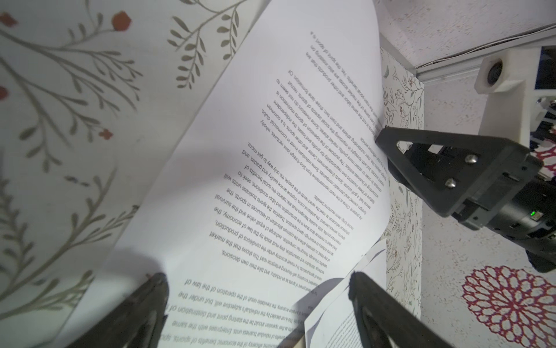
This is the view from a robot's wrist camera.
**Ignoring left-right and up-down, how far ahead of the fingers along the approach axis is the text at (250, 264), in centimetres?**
3.2 centimetres more.

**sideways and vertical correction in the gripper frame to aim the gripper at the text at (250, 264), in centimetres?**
It's 0.7 centimetres left and 2.6 centimetres down in the gripper's frame.

